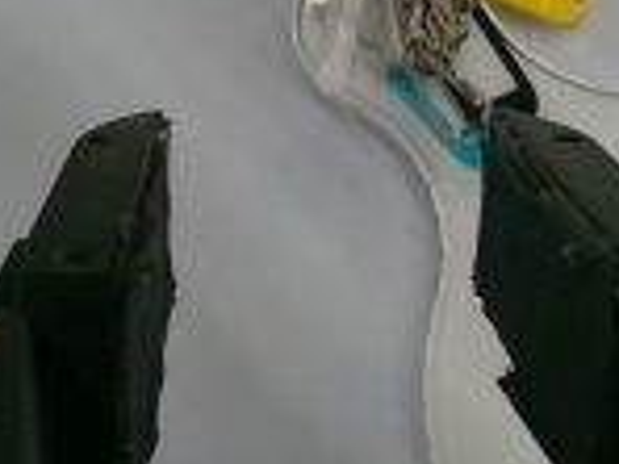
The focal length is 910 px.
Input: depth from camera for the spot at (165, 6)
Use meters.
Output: 0.301 m
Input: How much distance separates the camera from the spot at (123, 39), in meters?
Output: 0.302 m
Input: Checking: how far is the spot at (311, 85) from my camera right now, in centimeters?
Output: 28.7 cm
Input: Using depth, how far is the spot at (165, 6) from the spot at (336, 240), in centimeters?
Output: 9.9 cm
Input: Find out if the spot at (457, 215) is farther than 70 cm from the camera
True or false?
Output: false
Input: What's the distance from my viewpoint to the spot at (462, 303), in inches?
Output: 10.3 in
